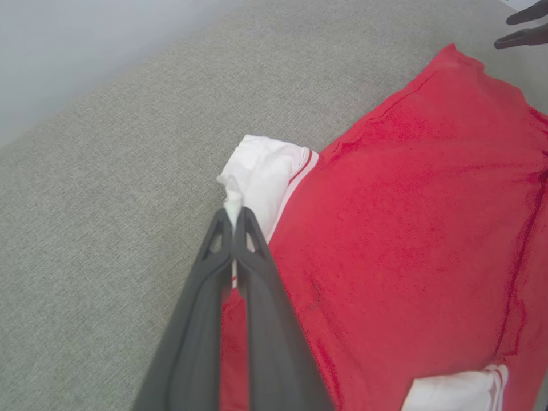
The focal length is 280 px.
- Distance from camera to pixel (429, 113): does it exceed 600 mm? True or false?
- False
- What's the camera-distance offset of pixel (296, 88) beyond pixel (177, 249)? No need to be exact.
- 85 mm
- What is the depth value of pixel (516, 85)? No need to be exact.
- 366 mm
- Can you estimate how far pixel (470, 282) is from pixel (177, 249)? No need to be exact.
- 239 mm
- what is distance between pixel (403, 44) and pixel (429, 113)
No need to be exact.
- 117 mm
